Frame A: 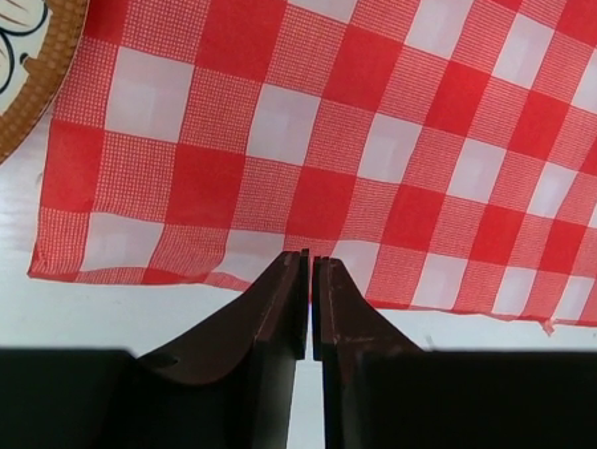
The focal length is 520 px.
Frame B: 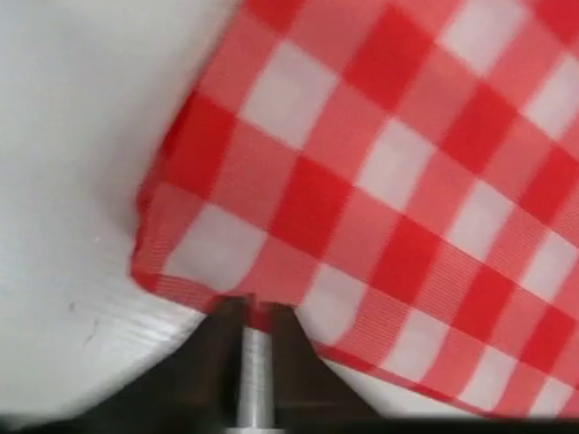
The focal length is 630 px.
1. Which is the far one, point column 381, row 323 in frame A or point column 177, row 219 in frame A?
point column 177, row 219 in frame A
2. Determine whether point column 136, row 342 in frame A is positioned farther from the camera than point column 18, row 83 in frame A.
yes
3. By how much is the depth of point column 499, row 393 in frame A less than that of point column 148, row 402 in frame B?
5.2 centimetres
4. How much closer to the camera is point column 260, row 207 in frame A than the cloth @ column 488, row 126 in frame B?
3.7 centimetres
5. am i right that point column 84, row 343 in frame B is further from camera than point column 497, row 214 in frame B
no
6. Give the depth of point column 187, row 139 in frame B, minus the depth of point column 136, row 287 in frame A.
-3.7 centimetres
